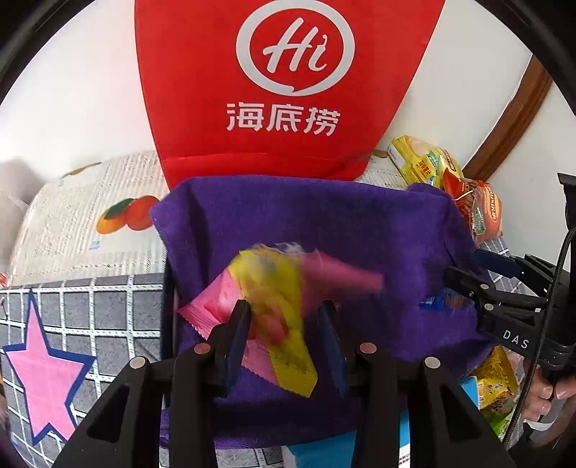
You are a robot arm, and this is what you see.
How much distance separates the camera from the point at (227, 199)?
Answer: Its depth is about 0.190 m.
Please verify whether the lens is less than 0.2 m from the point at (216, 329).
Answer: yes
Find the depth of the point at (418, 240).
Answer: Roughly 0.232 m.
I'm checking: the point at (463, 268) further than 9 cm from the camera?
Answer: yes
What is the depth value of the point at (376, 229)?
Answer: That's 0.224 m.
